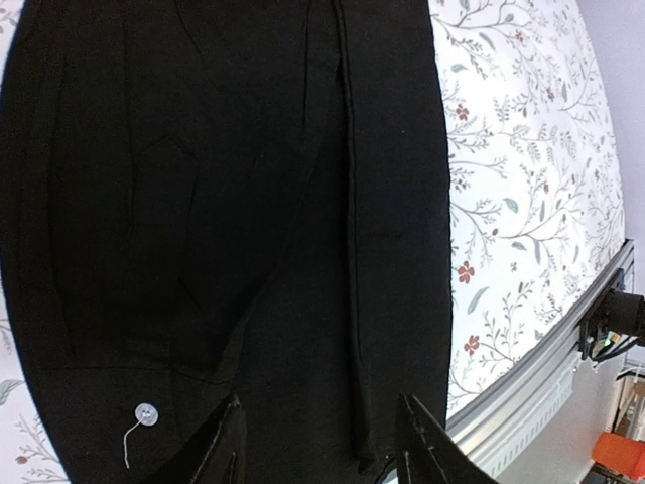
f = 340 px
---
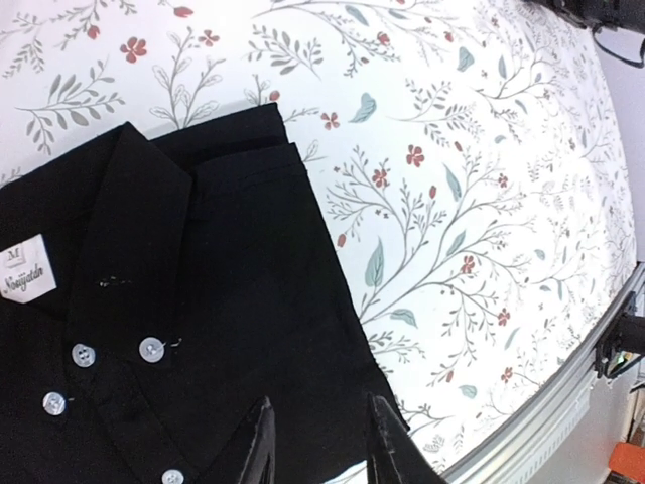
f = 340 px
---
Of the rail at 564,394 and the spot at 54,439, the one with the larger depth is the rail at 564,394.
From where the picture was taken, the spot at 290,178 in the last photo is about 16.9 centimeters away.
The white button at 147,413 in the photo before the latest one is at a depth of 13.6 centimeters.
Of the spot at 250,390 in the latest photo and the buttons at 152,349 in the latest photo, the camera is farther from the spot at 250,390 in the latest photo.
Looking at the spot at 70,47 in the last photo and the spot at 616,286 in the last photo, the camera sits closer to the spot at 70,47 in the last photo.
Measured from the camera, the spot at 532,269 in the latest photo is 29.5 centimeters away.
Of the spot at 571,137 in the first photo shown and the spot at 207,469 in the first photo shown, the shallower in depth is the spot at 207,469 in the first photo shown.
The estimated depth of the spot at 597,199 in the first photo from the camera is 37.2 centimeters.
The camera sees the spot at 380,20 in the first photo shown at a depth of 19.3 centimeters.
